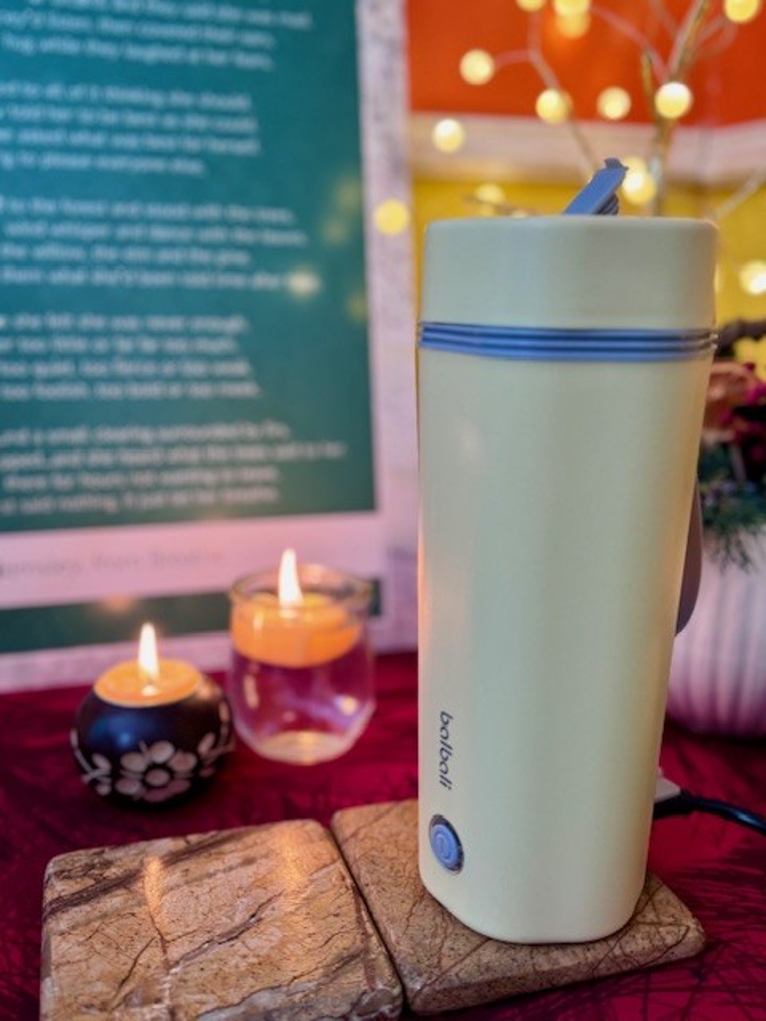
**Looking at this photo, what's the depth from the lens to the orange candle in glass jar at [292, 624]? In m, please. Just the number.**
0.571

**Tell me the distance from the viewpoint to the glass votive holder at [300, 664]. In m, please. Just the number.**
0.579

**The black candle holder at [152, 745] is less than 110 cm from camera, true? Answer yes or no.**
Yes.

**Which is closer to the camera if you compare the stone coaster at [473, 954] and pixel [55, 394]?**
stone coaster at [473, 954]

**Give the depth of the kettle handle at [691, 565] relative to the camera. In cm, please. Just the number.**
45.9

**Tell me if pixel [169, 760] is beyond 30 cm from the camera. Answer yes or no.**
Yes.

